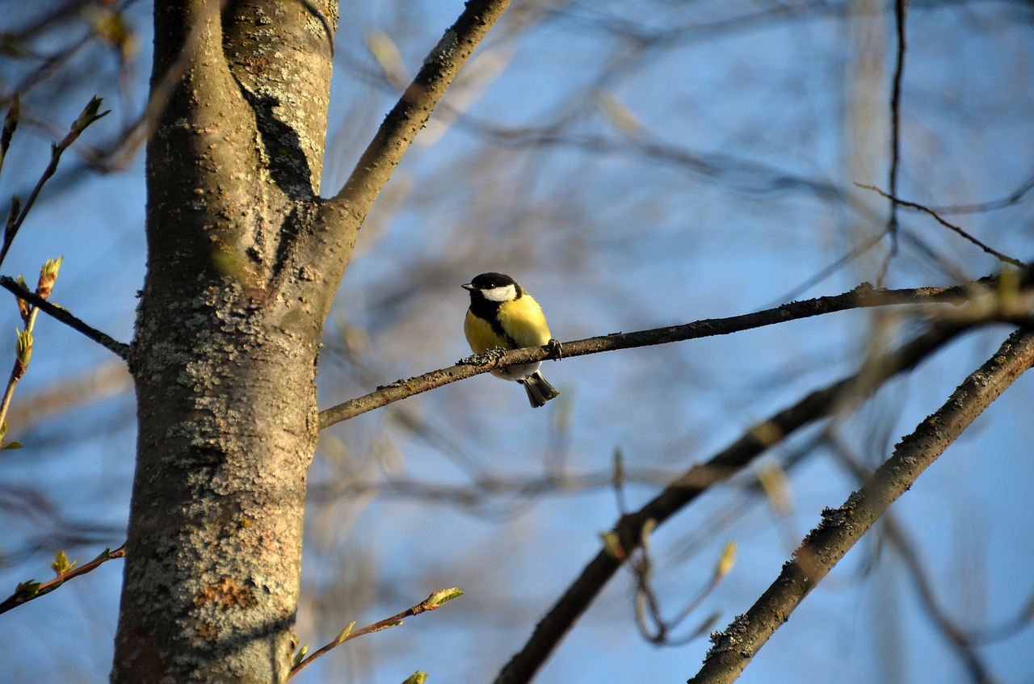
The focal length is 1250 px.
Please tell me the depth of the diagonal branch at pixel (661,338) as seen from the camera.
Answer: Maybe 37 in.
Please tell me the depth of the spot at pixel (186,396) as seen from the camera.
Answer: Maybe 33 in.
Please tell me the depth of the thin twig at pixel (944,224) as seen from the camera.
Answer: Maybe 38 in.
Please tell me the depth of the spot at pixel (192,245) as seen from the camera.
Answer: Maybe 34 in.
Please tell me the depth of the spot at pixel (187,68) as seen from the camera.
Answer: Maybe 35 in.
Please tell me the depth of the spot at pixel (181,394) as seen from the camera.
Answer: Maybe 33 in.
